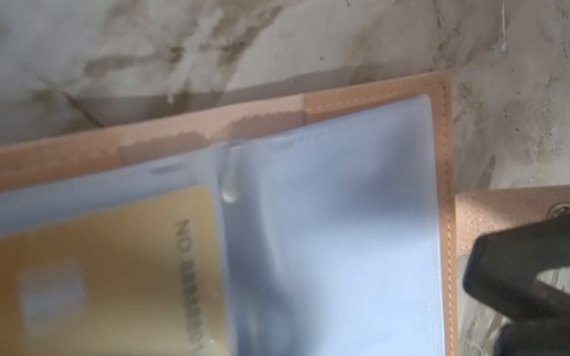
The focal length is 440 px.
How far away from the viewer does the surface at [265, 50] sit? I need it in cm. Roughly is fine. 10cm.
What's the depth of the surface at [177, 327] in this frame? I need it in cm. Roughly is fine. 9cm.
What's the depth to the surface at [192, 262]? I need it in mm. 86mm.
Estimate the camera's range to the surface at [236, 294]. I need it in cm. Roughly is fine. 9cm.
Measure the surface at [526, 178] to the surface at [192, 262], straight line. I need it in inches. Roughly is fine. 6in.
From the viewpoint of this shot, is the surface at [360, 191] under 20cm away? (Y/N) Y.
